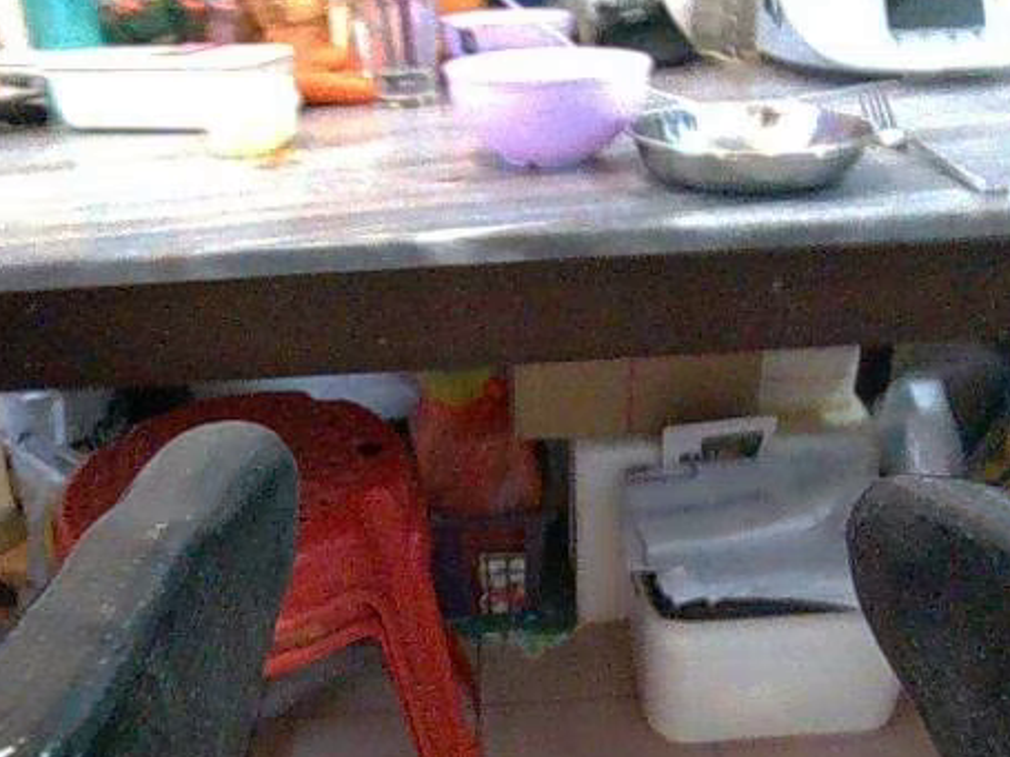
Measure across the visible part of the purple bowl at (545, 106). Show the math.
Actual span ≈ 12.5 cm
Opposite edges: (451, 106), (642, 106)
Apparent span = 642 − 451 = 191 px
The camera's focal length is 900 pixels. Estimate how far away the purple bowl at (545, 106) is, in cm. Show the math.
Depth = focal length × actual span / apparent span = 900 × 12.5 / 191 = 58.9 cm
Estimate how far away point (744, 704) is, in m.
1.033
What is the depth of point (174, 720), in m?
0.069
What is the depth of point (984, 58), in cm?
81.9
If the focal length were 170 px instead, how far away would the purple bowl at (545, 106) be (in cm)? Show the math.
Depth = focal length × actual span / apparent span = 170 × 12.5 / 191 = 11.1 cm
